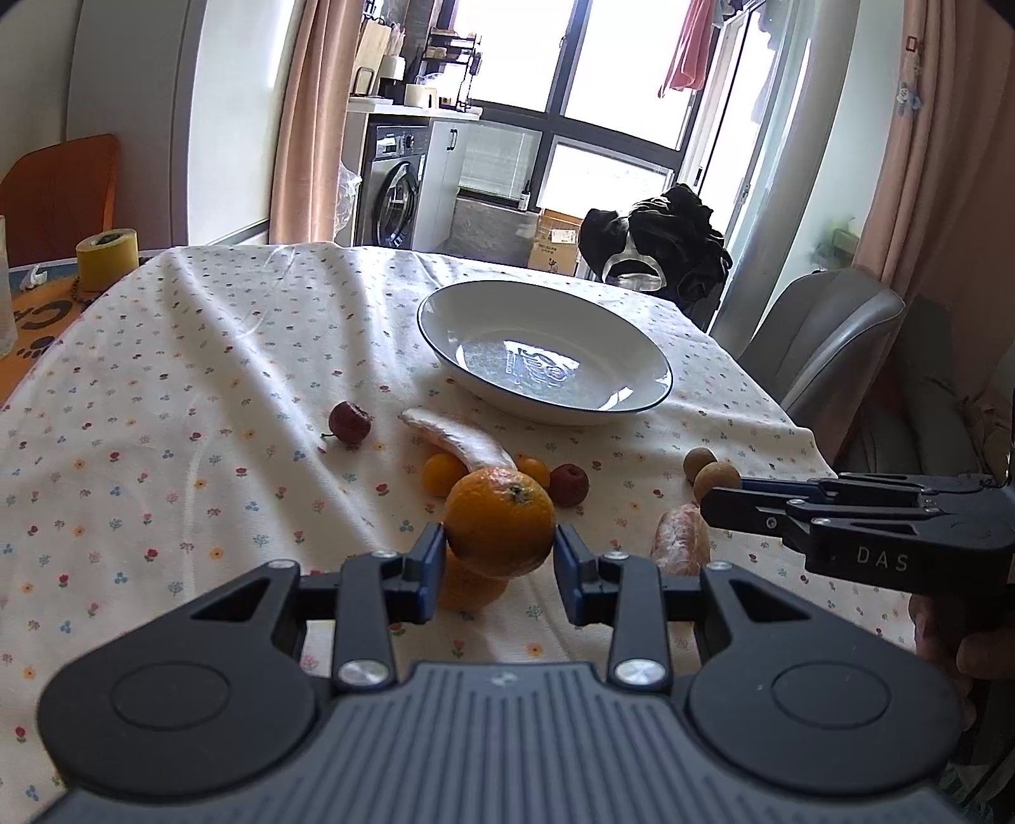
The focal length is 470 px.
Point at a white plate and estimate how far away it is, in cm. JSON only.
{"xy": [544, 355], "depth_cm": 40.8}
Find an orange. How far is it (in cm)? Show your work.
Pixel: (498, 513)
Opposite edges: (490, 577), (508, 469)
Size in pixels = √((508 - 490)² + (577 - 469)²) = 109 px
Actual size ≈ 3.5 cm
Distance = focal length · actual size / size in pixels = 470 · 3.5 / 109 = 15.1 cm
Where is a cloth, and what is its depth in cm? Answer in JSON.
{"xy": [167, 459], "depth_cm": 22.7}
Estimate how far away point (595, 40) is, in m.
2.035
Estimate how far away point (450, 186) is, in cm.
248.5
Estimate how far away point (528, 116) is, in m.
2.414
